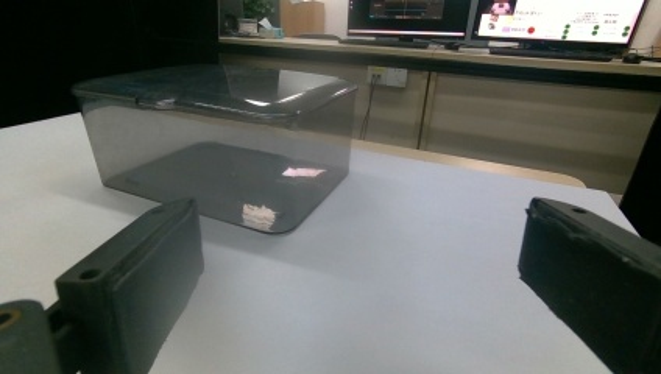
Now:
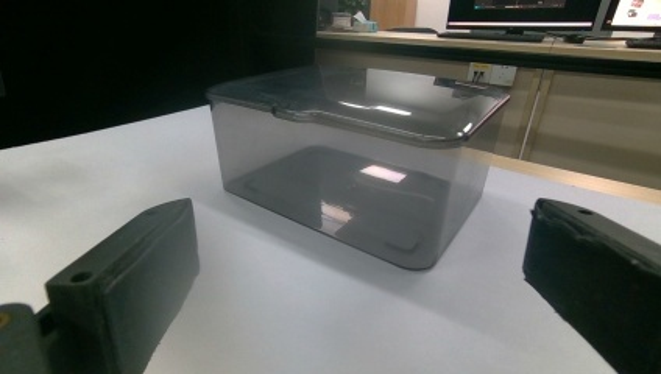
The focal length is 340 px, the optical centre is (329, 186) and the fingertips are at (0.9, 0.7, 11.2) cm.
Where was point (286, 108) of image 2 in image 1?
[148, 98]
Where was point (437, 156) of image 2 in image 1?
[280, 133]
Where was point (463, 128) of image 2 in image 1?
[303, 107]
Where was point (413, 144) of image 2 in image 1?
[258, 122]
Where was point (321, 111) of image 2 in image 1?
[179, 99]
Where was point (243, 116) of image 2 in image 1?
[113, 110]
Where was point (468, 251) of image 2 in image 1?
[328, 217]
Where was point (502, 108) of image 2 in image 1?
[350, 94]
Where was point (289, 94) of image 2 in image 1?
[154, 86]
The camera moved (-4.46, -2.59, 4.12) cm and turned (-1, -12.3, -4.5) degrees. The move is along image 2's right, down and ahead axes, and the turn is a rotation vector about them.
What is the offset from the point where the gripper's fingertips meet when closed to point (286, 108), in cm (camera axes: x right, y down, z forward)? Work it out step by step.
In image 1: (148, 98)
Lens distortion: small
Without the rotation = (148, 98) rotated by (1, 12.3, 4.5) degrees = (239, 89)
Parallax in x = 239 - 286 = -47 px
Pixels from centre = 239 - 329 = -90 px
Depth = (focal length · move right - pixels from centre · move ahead) / parallax = (340 · (-4.46) - (-90) · 4.12) / (-47) = (-1516.4 - (-370.8)) / (-47) = -1145.6 / (-47) = 24.4 cm
Right of the camera = (x - centre x) · depth / focal length = (286 - 329) · 24.4 / 340 = -3.1 cm
Down from the camera = (y - centre y) · depth / focal length = (108 - 186) · 24.4 / 340 = -5.6 cm
From the fingertips = (right, down, depth) - fingertips = (-3.1, -5.6, 24.4) - (0.9, 0.7, 11.2) = (-4.0, -6.3, 13.2) cm
Between the fingers? no
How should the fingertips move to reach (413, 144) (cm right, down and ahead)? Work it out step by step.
In image 1: (258, 122)
Lens distortion: small
Without the rotation = (258, 122) rotated by (1, 12.3, 4.5) degrees = (337, 115)
Parallax in x = 337 - 413 = -76 px
Pixels from centre = 337 - 329 = 8 px
Depth = (focal length · move right - pixels from centre · move ahead) / parallax = (340 · (-4.46) - 8 · 4.12) / (-76) = (-1516.4 - 32.96) / (-76) = -1549.36 / (-76) = 20.4 cm
Right of the camera = (x - centre x) · depth / focal length = (413 - 329) · 20.4 / 340 = 5.0 cm
Down from the camera = (y - centre y) · depth / focal length = (144 - 186) · 20.4 / 340 = -2.5 cm
From the fingertips = (right, down, depth) - fingertips = (5.0, -2.5, 20.4) - (0.9, 0.7, 11.2) = (4.1, -3.2, 9.2) cm
Between the fingers? no
